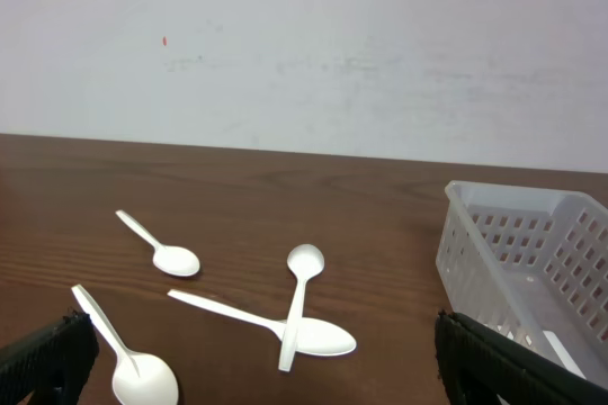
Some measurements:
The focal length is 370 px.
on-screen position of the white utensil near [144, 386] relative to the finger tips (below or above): below
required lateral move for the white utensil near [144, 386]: left
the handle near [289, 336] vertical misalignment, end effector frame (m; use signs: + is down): 0.145
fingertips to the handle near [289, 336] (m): 0.201
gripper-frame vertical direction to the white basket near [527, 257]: down
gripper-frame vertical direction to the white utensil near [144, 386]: down
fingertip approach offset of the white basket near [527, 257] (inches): 9.1
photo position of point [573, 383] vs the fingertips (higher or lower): lower
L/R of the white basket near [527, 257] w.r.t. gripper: right
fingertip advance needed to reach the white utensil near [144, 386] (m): 0.095
